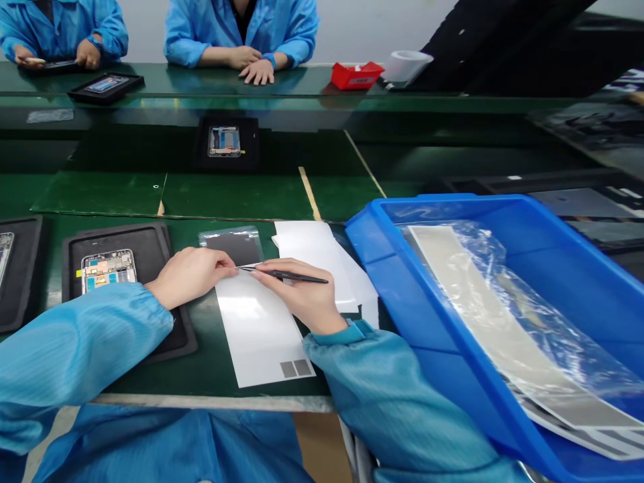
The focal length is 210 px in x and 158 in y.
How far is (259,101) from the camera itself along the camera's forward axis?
1.022m

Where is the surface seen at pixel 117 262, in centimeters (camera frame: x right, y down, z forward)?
(-27.0, 4.5, 21.8)

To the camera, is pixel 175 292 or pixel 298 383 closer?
pixel 175 292

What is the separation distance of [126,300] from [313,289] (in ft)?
0.702

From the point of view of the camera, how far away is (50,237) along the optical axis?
20.4 cm

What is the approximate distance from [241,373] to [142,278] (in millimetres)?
208

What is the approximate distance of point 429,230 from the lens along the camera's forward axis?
0.518 metres

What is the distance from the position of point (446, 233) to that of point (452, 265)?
0.278 feet

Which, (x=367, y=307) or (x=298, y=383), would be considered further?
(x=367, y=307)

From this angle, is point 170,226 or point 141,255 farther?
point 170,226

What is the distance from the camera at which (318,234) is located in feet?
1.412

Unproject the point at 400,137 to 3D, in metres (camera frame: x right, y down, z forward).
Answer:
(0.240, -0.470, 0.956)

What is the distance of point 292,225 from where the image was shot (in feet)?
1.379

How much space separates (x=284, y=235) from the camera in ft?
1.319

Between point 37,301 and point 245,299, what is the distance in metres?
0.320

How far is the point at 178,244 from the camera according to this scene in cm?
30.4

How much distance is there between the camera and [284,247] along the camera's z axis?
1.289ft

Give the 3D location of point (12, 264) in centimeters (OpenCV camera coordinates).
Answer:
(-43.9, 5.4, 15.0)

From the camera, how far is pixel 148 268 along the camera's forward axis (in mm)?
241

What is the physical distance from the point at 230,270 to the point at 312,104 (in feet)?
3.400

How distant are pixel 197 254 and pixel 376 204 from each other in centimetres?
28.2
